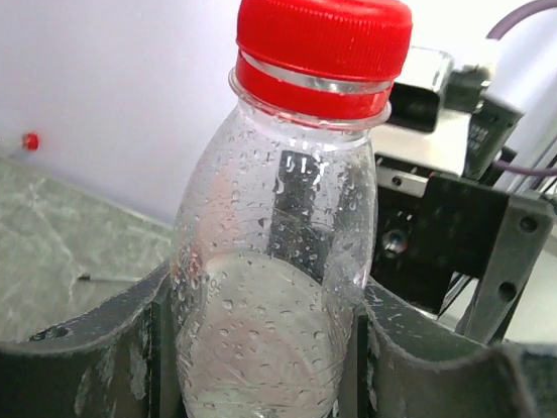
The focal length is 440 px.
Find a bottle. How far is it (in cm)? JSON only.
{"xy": [275, 216], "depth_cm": 8.9}
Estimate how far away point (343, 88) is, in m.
0.080
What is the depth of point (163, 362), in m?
0.096
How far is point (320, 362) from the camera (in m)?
0.103
